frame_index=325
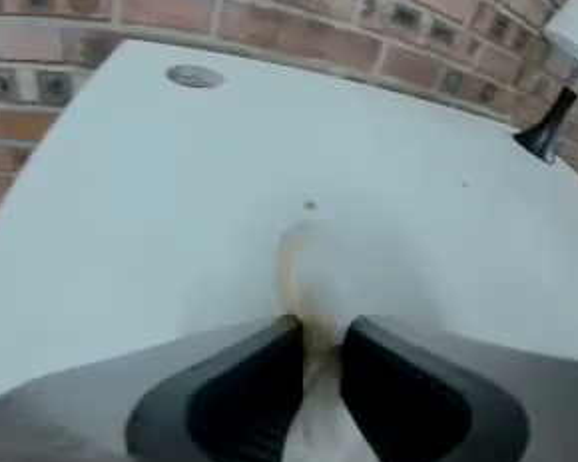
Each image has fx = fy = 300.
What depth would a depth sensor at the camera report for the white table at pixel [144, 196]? around 15.9 centimeters
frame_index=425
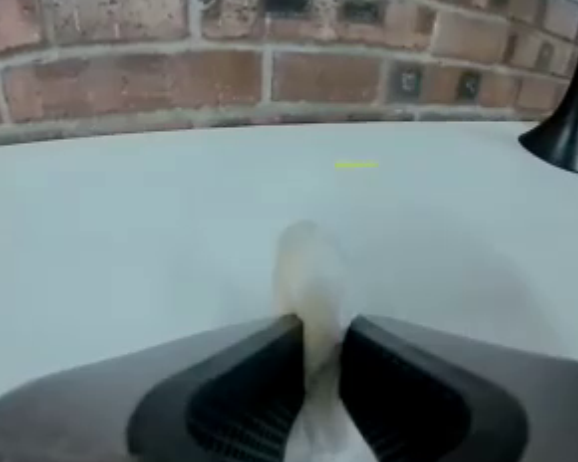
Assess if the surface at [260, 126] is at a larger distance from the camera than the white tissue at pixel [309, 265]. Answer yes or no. yes
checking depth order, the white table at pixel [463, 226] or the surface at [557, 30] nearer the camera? the white table at pixel [463, 226]
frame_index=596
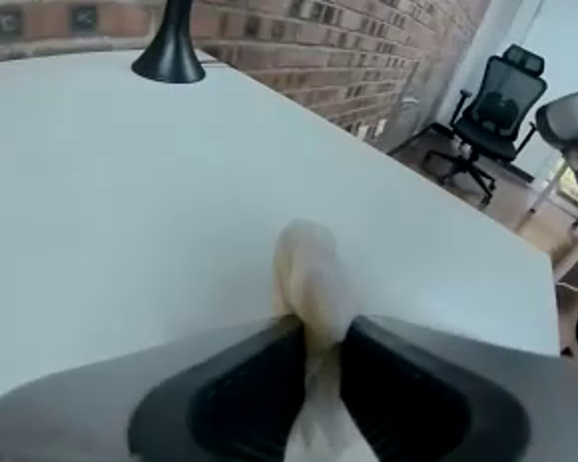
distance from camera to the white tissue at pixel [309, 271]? around 11.3 centimeters
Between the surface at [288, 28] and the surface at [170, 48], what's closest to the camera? the surface at [170, 48]
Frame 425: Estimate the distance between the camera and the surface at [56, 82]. around 19.8 centimeters
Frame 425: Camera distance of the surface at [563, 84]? around 35.0 centimeters
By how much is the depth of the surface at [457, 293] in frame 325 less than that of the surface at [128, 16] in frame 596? 16.3 centimeters
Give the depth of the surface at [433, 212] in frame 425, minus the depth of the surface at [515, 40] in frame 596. -171.2 centimeters
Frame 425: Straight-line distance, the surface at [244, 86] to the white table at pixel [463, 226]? around 21.2 centimeters
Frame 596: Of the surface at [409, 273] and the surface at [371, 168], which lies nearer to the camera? the surface at [409, 273]
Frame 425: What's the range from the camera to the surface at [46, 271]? around 13.5 centimeters
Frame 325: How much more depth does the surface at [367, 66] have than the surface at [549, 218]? around 11.2 centimeters
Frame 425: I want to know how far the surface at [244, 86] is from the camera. around 24.7 centimeters
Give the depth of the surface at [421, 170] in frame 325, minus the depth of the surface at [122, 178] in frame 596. 7.2 centimeters
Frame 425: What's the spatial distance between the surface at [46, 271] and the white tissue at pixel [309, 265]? around 13.2 centimeters
